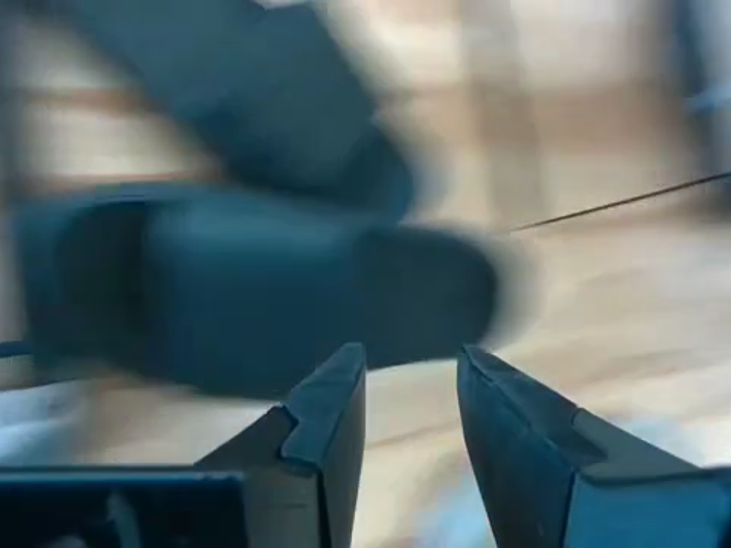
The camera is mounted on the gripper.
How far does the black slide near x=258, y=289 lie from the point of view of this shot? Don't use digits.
twenty-three centimetres
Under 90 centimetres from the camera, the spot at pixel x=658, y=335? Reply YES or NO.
YES
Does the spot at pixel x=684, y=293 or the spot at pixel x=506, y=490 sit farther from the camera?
the spot at pixel x=684, y=293
